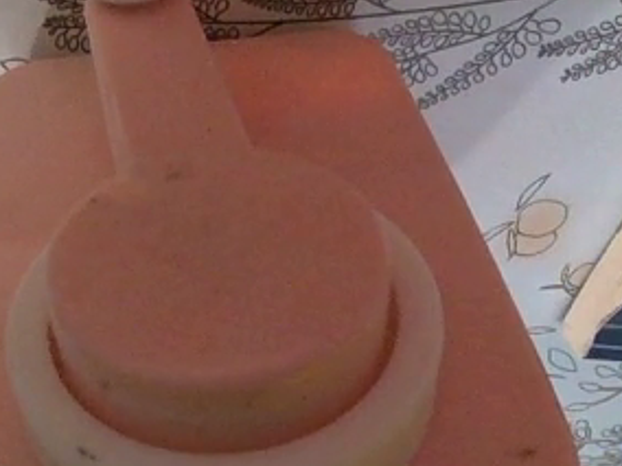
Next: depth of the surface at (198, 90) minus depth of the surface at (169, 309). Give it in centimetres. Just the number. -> 2.5
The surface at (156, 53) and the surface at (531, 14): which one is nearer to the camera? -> surface at (156, 53)
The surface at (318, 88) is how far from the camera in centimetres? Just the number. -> 10.6
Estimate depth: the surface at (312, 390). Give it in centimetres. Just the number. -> 6.4
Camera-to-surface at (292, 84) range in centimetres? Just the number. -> 10.7
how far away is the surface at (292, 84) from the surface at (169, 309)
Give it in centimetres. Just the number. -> 4.9
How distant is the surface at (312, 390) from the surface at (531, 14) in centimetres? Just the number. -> 8.2
